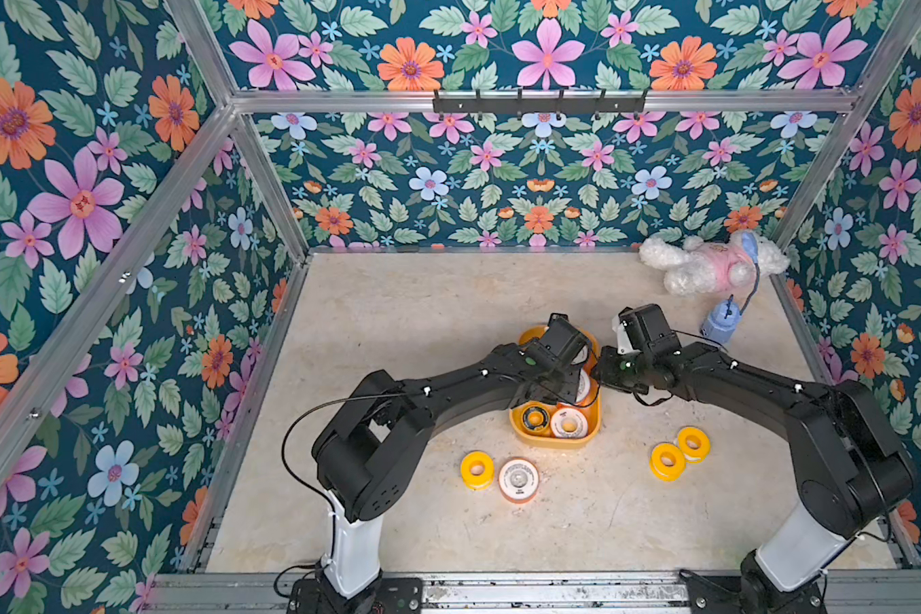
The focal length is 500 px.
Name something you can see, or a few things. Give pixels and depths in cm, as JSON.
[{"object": "white plush toy pink shirt", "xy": [691, 266], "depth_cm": 105.5}, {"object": "aluminium front rail", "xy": [440, 590], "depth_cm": 77.1}]
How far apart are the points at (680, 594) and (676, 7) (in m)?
0.94
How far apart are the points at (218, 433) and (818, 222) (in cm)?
132.2
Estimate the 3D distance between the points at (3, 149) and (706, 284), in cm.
111.6
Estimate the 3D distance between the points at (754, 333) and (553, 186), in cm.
54.5
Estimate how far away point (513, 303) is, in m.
1.13
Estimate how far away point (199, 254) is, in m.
0.90
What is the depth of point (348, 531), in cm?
54.0
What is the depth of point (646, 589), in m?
0.77
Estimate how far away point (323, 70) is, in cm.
91.3
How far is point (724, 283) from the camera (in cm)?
107.3
